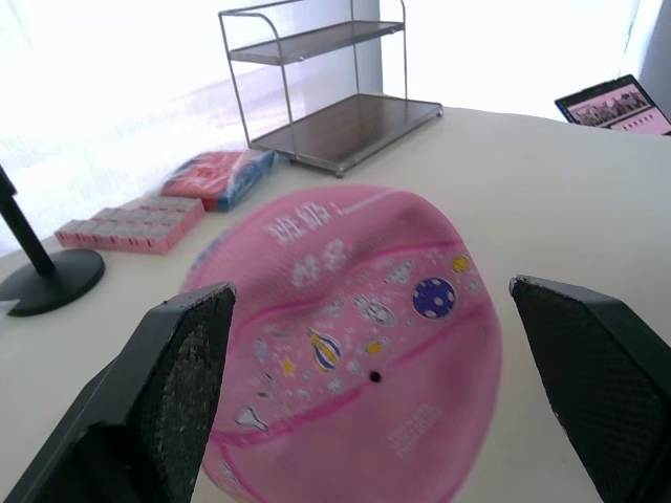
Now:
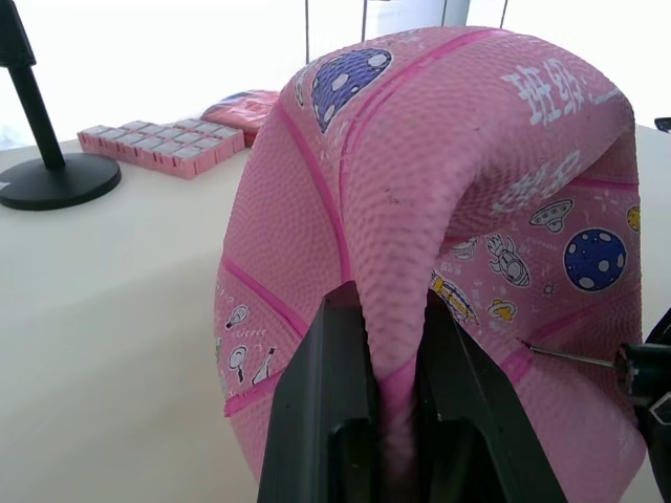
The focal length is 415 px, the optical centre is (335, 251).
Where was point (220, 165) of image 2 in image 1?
[188, 235]
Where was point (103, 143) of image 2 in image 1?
[80, 237]
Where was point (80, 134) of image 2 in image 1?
[57, 233]
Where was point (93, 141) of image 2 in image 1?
[71, 237]
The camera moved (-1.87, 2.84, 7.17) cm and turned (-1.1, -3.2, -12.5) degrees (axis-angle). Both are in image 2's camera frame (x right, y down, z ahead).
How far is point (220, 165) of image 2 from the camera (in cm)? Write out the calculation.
In image 1: (188, 235)
Lens distortion: small
Corrected for the turn = (188, 235) rotated by (1.1, 3.2, 12.5) degrees = (221, 199)
Disparity in y = 199 − 165 = 34 px
Pixels from centre = 199 − 251 = -52 px
Depth = (focal length × move down − pixels from centre × move ahead) ÷ disparity = (415 × 2.84 − (-52) × 7.17) ÷ 34 = (1178.6 − (-372.84)) ÷ 34 = 1551.44 ÷ 34 = 45.6 cm
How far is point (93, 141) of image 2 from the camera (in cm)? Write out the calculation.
In image 1: (71, 237)
Lens distortion: small
Corrected for the turn = (71, 237) rotated by (1.1, 3.2, 12.5) degrees = (112, 177)
Disparity in y = 177 − 141 = 36 px
Pixels from centre = 177 − 251 = -74 px
Depth = (focal length × move down − pixels from centre × move ahead) ÷ disparity = (415 × 2.84 − (-74) × 7.17) ÷ 36 = (1178.6 − (-530.58)) ÷ 36 = 1709.18 ÷ 36 = 47.5 cm
